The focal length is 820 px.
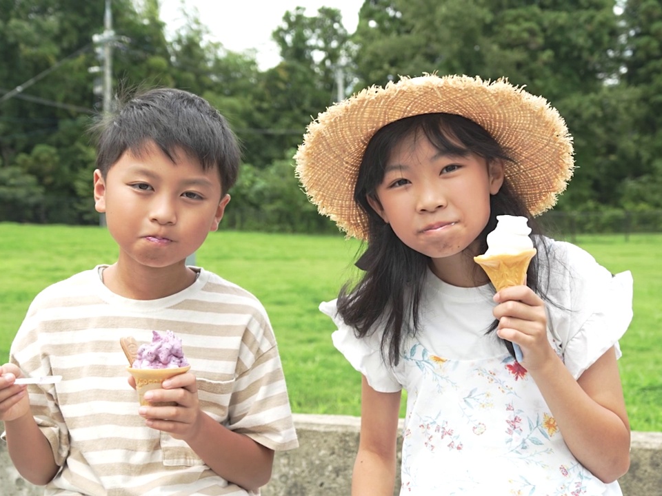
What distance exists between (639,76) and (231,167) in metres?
35.5

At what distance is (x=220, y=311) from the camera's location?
2.40 meters

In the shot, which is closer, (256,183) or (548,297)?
(548,297)

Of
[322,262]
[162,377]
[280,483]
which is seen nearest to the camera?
[162,377]

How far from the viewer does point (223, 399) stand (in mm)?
2356

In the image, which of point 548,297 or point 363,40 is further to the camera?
point 363,40

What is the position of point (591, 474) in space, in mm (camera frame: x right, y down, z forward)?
(677, 589, 2113)

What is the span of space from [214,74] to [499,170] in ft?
136

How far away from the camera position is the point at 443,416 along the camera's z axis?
2.23 meters

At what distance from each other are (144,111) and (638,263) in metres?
14.8

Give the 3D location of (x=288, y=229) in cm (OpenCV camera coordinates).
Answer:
(-155, -67, 2985)

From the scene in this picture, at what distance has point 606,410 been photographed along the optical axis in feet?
6.73

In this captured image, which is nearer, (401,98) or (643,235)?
(401,98)

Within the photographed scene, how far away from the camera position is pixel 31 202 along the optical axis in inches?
1345

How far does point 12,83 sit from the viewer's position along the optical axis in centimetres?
3923

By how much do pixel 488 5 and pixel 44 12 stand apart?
2195 centimetres

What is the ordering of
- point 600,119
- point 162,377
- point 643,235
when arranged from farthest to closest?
point 600,119 → point 643,235 → point 162,377

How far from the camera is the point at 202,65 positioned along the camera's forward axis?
4228 cm

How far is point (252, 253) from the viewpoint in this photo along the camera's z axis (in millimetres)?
16350

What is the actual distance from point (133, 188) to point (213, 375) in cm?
58

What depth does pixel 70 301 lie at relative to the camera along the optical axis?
7.96ft

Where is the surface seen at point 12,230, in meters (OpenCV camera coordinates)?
(-8.18, -0.45, 21.06)

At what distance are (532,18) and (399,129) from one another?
34.5 metres
